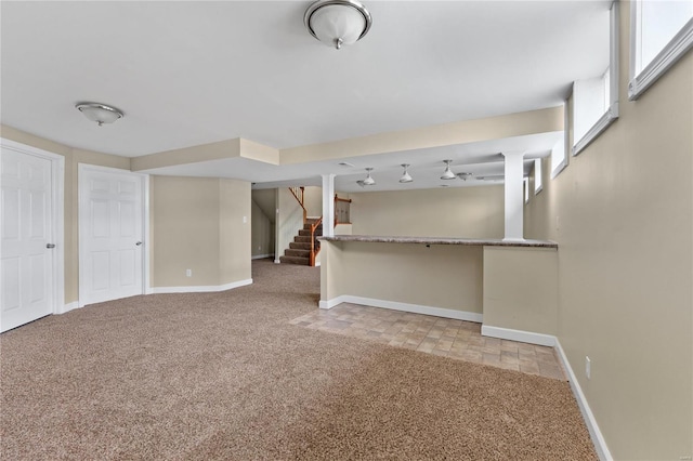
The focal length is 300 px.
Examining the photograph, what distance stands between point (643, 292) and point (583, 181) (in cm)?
107

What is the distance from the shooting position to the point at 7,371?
2.38 metres

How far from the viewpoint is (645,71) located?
108 centimetres

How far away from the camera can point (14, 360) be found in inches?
101

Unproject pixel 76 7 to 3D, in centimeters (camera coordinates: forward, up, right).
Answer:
(142, 106, -128)

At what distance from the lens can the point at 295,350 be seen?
9.16ft

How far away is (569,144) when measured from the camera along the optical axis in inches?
92.7

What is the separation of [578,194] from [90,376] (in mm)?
3847

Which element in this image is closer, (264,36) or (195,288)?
(264,36)

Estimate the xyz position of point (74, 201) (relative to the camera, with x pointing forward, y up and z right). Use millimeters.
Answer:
(4070, 391, -3706)

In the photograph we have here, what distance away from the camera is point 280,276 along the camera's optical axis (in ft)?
21.7

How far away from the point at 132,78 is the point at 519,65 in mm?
2636

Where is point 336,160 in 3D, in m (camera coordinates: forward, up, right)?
(3.76, 0.88, -0.13)

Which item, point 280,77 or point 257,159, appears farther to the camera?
point 257,159

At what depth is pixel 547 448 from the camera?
157 cm

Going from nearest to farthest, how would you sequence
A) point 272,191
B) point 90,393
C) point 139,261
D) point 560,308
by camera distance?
point 90,393, point 560,308, point 139,261, point 272,191

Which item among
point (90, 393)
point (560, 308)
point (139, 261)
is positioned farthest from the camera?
point (139, 261)

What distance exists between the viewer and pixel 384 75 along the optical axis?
2076mm

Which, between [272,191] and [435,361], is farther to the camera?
[272,191]

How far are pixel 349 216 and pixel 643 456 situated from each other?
29.1ft

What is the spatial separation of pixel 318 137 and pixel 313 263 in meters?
5.13

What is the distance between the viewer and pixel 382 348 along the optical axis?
9.30ft

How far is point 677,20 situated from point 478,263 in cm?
294
